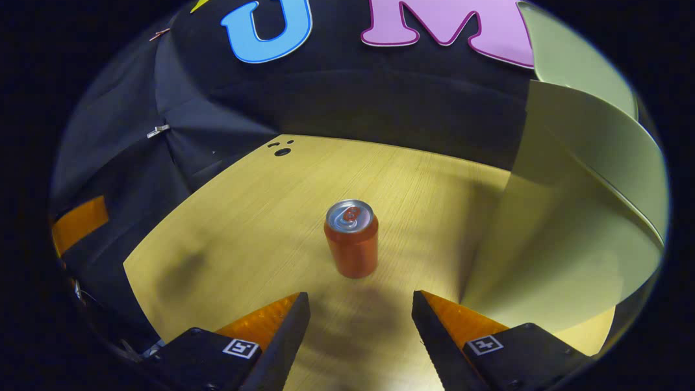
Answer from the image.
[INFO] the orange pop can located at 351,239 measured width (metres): 0.055
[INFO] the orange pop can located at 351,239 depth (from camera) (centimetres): 21.7
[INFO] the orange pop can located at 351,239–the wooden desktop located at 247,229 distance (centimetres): 27.4
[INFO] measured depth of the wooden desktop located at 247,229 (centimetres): 38.2
